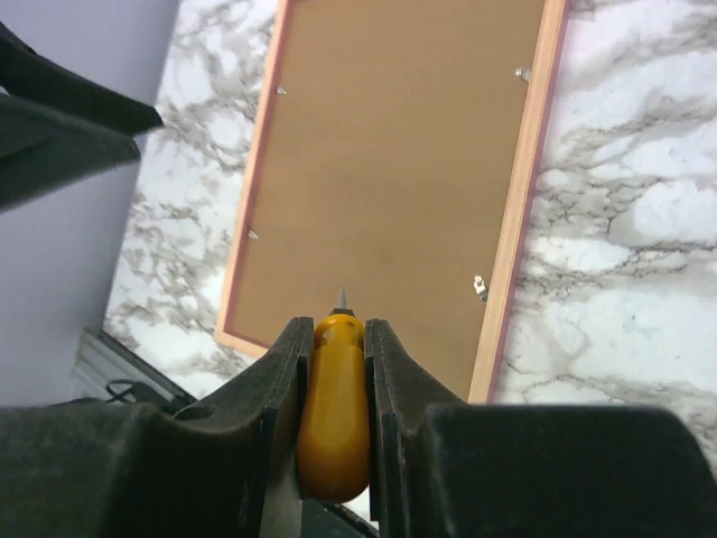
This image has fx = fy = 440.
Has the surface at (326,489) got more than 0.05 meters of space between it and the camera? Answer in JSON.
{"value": true}
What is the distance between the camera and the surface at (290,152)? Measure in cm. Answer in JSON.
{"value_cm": 50.3}
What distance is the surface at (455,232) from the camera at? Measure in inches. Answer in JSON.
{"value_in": 15.0}
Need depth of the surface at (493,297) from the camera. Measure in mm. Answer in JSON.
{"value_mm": 350}
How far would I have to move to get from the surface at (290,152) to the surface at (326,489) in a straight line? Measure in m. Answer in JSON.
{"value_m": 0.460}
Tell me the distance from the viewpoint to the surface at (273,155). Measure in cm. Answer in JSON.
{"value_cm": 51.9}
